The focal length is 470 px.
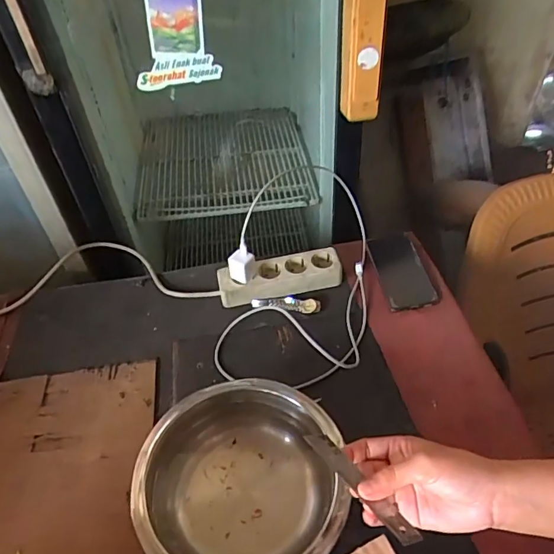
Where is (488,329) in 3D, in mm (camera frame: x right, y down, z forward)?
(455, 113, 1022)

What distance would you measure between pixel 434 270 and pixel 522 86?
1250 millimetres

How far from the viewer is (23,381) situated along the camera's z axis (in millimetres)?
673

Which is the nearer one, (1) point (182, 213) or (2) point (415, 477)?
(2) point (415, 477)

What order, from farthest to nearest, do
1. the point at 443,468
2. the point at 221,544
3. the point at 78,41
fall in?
the point at 78,41 → the point at 221,544 → the point at 443,468

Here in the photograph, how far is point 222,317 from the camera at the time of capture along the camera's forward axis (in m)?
0.753

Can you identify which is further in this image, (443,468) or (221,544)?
(221,544)

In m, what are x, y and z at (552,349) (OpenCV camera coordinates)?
(0.610, 0.161, 1.050)

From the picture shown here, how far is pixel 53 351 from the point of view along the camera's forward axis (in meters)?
0.737

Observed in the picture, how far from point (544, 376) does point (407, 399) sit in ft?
2.001

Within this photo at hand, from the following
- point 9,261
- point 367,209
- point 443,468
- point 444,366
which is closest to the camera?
point 443,468

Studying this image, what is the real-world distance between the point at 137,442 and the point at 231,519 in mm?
163

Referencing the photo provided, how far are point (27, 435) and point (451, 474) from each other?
1.744 ft

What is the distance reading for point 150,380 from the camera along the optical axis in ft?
2.210

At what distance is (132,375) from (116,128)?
2.076 ft

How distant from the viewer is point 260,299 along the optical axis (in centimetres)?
76.8

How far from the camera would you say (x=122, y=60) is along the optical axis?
1.066m

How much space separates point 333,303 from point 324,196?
34.0 centimetres

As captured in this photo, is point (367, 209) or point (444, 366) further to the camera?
point (367, 209)

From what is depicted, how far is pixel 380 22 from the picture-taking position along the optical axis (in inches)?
24.95

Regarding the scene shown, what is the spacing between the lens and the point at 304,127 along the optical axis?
4.291 feet

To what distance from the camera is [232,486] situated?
55.2 cm

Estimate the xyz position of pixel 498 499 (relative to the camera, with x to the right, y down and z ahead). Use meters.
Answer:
(0.157, 0.158, 0.337)
